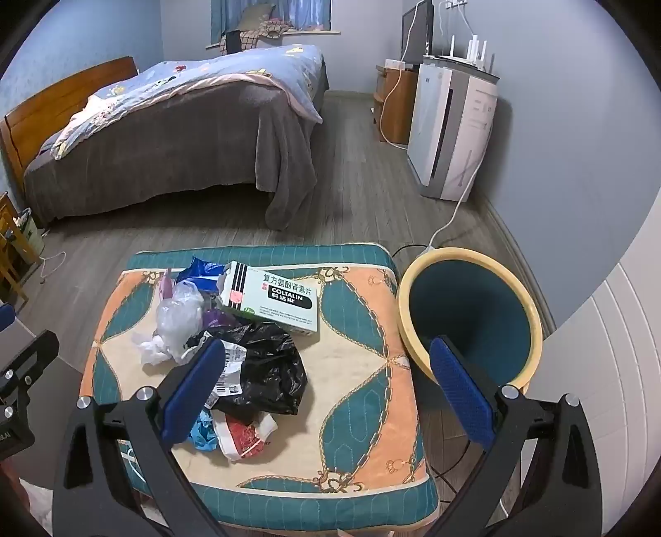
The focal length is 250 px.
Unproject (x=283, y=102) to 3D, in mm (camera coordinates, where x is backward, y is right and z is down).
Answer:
(-616, -128, -488)

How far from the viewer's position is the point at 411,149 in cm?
113.6

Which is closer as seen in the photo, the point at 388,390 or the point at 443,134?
the point at 388,390

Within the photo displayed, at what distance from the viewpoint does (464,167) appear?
2.882ft

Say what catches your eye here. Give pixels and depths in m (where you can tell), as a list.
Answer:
- black plastic bag [269,371]: 0.256 m
- white cable [451,220]
- clear plastic bag [182,314]
- teal-and-orange cushion [364,371]: 0.296 m
- red wrapper [244,438]: 0.225 m
- medicine box [273,301]: 0.313 m

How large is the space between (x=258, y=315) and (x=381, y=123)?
1.526 metres

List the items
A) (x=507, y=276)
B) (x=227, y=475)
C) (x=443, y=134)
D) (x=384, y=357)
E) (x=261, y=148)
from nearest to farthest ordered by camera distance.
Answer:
(x=227, y=475) → (x=384, y=357) → (x=507, y=276) → (x=261, y=148) → (x=443, y=134)

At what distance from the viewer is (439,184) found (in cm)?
96.2

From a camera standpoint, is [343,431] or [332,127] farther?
[332,127]

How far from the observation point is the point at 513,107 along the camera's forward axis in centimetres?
61.1

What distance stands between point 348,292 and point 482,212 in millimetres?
898

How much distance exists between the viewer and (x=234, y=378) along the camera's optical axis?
233mm

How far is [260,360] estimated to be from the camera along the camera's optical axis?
0.839ft

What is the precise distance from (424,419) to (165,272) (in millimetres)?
581

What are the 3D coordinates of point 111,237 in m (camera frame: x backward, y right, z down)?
(-0.831, -0.971, -0.150)

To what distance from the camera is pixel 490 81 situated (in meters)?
0.597

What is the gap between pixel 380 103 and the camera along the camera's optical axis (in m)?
1.332

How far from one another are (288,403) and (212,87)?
32.59 inches
